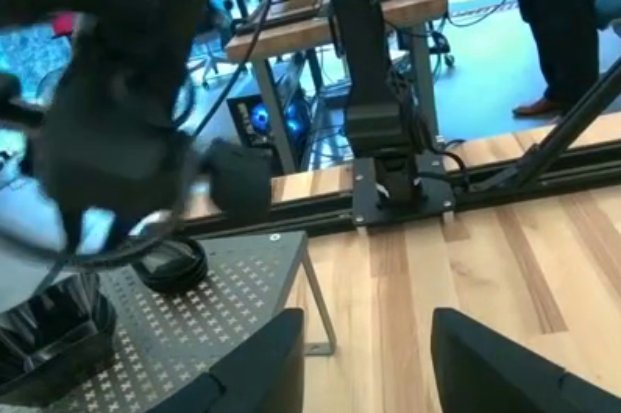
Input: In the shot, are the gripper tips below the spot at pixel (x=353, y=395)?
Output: no
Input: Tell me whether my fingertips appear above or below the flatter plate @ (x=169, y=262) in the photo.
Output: below
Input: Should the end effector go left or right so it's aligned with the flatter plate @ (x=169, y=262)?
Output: left
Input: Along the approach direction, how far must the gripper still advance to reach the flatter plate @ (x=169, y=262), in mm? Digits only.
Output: 264
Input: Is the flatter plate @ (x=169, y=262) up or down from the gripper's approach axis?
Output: down
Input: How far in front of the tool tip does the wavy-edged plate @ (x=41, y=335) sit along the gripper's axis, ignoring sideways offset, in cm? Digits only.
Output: 21.3
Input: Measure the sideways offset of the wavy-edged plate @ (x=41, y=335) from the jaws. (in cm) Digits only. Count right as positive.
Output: -21.0
